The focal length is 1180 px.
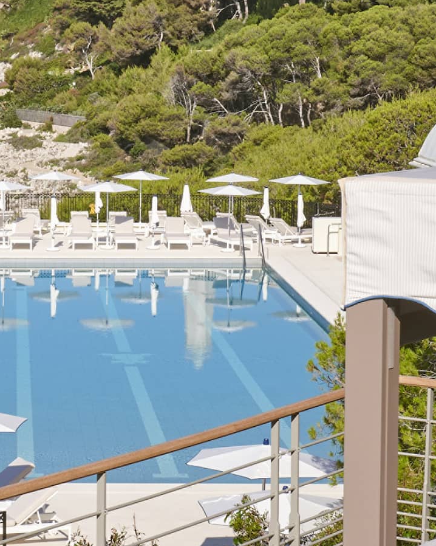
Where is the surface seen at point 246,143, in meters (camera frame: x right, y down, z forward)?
(0.88, -3.93, 35.79)

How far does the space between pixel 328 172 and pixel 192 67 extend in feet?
44.5

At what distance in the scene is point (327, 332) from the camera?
57.3 feet

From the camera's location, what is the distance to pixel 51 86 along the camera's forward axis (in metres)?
55.2

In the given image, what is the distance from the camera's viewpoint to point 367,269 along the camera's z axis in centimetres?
213

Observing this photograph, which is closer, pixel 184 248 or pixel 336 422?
pixel 336 422

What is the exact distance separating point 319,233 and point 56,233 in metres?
5.53

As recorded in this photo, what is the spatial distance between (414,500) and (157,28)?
44.2 m

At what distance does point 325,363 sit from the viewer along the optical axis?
10.5 meters

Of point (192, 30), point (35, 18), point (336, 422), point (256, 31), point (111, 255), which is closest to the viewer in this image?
point (336, 422)

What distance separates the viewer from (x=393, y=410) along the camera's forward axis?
211cm

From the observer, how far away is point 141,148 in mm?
41687

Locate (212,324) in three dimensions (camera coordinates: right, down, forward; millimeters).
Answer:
(-78, 804, 18341)

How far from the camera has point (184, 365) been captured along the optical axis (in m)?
16.2

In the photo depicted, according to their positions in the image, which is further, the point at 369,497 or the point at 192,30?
the point at 192,30

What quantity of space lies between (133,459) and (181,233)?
64.5 ft

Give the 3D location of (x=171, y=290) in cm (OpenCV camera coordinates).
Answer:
(-81, 30, 2072)

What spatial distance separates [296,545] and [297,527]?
88mm

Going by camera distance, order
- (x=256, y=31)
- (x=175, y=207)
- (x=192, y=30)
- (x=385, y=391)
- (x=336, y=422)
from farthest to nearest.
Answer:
(x=192, y=30) > (x=256, y=31) > (x=175, y=207) > (x=336, y=422) > (x=385, y=391)

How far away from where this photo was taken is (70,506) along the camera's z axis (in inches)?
426

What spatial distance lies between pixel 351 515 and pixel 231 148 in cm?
3692

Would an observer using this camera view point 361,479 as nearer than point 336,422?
Yes

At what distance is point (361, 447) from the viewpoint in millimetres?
2110
